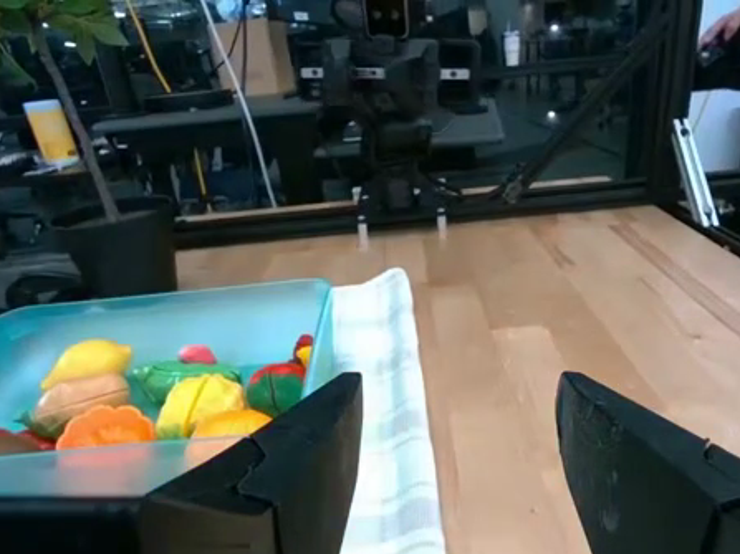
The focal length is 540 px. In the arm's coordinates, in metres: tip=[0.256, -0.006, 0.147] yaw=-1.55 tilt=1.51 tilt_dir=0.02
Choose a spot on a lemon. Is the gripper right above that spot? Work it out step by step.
Lemon: pixel (98, 356)
Going straight down, the gripper lands: below the picture
Error right in the picture: about -0.245 m
Error up in the picture: about 0.242 m
Picture right, in the arm's axes = (cos(yaw), sin(yaw)) = (cos(-1.55), sin(-1.55)) = (0.021, -1.000)
Picture up, in the arm's axes = (-sin(yaw), cos(yaw)) = (1.000, 0.021)
Move = error right * picture right + error up * picture up = -0.245 * (0.021, -1.000) + 0.242 * (1.000, 0.021) = (0.237, 0.250) m
Target = tip + move = (0.256, -0.006) + (0.237, 0.250) = (0.493, 0.244) m
Distance to move = sqrt(0.237^2 + 0.250^2) = 0.344 m
Lined up (within 0.02 m)? 0.344 >= 0.02, so no
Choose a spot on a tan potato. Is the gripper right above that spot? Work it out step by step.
Tan potato: pixel (80, 394)
Going straight down, the gripper lands: below the picture
Error right in the picture: about -0.248 m
Error up in the picture: about 0.214 m
Picture right, in the arm's axes = (cos(yaw), sin(yaw)) = (cos(-1.55), sin(-1.55)) = (0.021, -1.000)
Picture up, in the arm's axes = (-sin(yaw), cos(yaw)) = (1.000, 0.021)
Move = error right * picture right + error up * picture up = -0.248 * (0.021, -1.000) + 0.214 * (1.000, 0.021) = (0.209, 0.252) m
Target = tip + move = (0.256, -0.006) + (0.209, 0.252) = (0.465, 0.246) m
Distance to move = sqrt(0.209^2 + 0.252^2) = 0.327 m
Lined up (within 0.02 m)? 0.327 >= 0.02, so no
